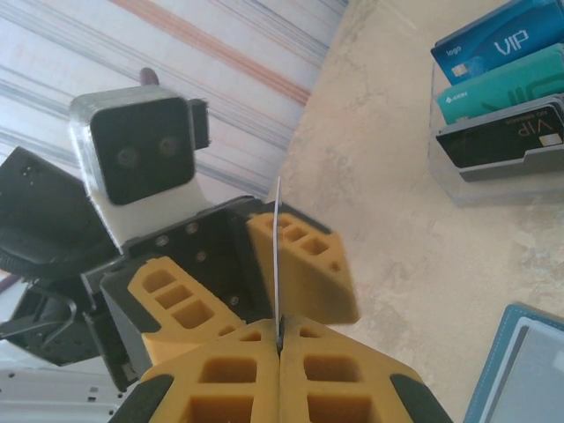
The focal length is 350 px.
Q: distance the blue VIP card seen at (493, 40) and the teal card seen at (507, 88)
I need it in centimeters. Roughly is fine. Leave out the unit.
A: 4
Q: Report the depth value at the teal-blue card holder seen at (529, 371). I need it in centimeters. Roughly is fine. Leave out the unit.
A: 22
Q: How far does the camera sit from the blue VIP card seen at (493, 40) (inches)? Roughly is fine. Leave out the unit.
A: 10
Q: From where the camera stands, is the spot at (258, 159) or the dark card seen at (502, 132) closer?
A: dark card seen at (502, 132)
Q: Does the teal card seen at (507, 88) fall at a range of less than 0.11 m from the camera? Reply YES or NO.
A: NO.
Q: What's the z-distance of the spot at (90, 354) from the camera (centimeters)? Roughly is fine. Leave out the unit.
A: 26
